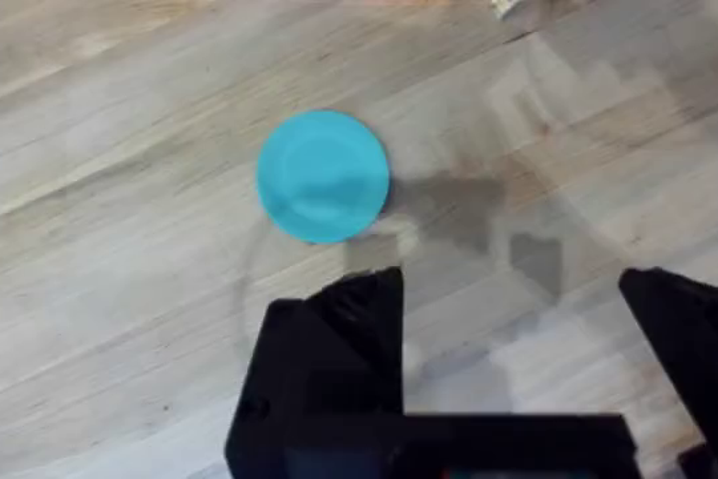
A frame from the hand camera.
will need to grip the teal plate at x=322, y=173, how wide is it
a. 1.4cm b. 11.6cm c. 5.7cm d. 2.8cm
b

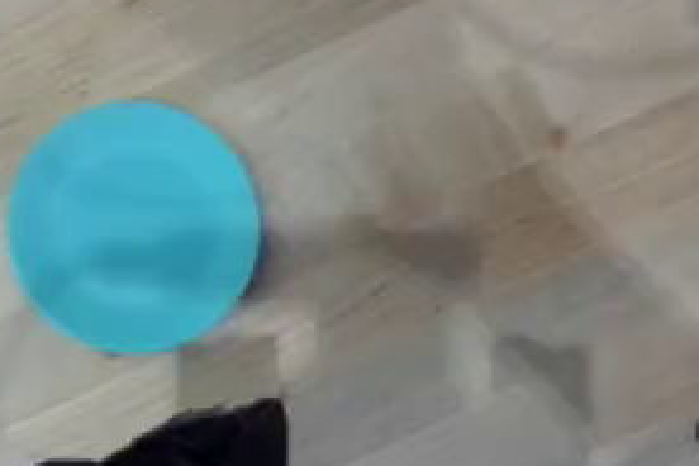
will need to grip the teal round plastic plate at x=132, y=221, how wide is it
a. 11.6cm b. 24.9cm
a

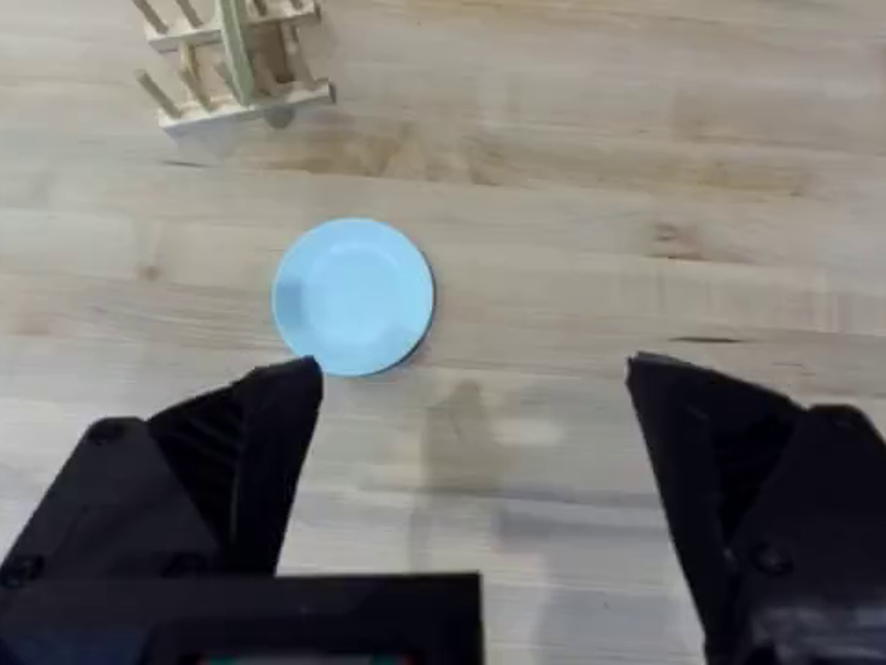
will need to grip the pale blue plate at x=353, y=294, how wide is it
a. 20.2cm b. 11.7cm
b

